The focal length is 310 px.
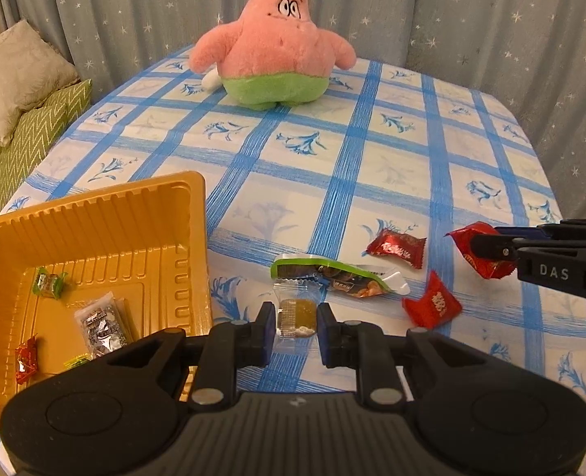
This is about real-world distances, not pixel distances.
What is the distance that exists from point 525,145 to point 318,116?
15.38 inches

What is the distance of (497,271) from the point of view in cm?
20.1

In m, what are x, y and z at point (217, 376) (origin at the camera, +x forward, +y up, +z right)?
(0.068, -0.034, -0.019)

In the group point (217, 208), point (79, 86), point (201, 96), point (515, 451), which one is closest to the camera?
point (515, 451)

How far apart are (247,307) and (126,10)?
0.937m

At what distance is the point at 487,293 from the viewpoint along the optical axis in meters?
0.254

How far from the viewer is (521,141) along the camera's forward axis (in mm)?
429

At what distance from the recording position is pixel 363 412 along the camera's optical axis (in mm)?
55

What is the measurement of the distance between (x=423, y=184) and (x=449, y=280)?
0.131 meters

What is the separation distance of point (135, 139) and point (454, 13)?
28.17 inches

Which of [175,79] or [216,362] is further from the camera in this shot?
[175,79]

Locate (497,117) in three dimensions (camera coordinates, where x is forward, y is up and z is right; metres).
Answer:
(0.477, 0.242, 0.411)

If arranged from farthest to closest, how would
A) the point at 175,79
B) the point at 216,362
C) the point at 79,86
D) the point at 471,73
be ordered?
the point at 79,86 → the point at 471,73 → the point at 175,79 → the point at 216,362

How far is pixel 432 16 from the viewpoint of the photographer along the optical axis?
0.514 meters

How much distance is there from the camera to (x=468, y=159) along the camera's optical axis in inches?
14.84

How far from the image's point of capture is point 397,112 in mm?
444

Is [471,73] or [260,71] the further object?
[471,73]

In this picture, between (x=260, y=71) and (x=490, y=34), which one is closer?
(x=260, y=71)

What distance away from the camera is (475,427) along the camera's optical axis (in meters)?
0.044

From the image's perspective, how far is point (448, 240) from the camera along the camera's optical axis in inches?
11.50

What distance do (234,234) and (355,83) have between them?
1.283 feet

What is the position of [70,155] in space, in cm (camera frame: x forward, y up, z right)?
(37.1, 12.7, -35.0)

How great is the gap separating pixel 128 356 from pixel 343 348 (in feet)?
0.222
